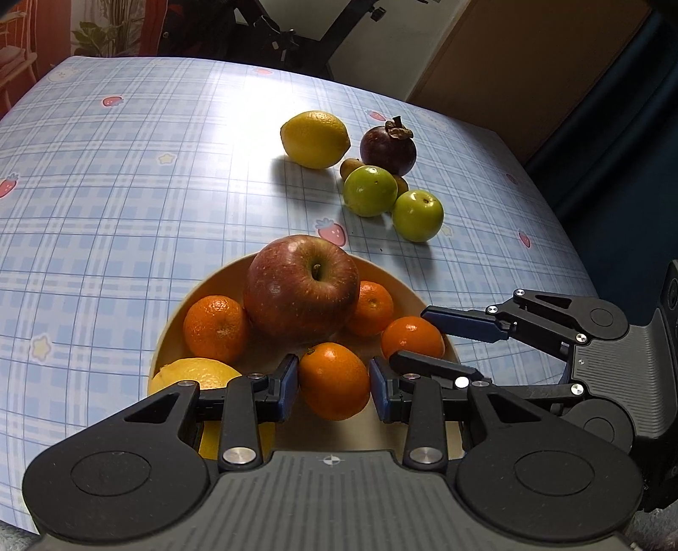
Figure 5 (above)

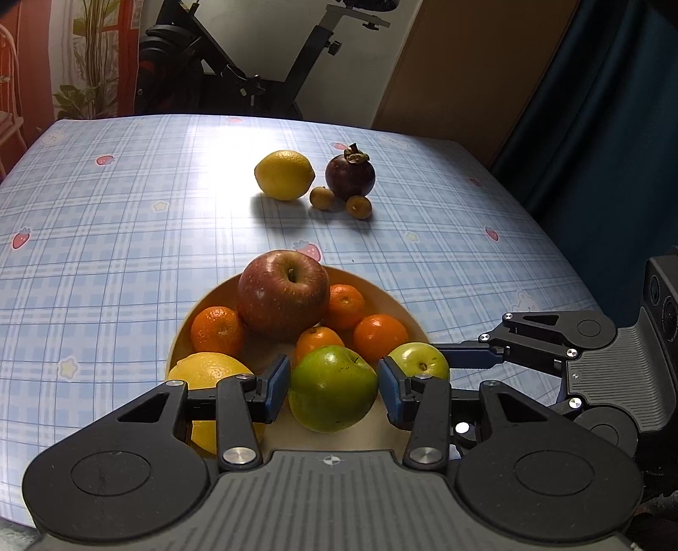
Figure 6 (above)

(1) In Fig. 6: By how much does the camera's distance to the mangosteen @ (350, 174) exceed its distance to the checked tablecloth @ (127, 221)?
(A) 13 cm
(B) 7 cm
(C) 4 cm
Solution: B
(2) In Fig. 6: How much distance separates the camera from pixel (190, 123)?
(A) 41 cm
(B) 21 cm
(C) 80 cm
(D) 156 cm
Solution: A
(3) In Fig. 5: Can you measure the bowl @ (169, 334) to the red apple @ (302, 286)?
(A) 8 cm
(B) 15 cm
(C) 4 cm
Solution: A
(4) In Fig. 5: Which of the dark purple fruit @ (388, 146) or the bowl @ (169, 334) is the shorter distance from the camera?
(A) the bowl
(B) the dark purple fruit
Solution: A
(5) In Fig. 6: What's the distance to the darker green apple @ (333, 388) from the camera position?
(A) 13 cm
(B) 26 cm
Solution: A
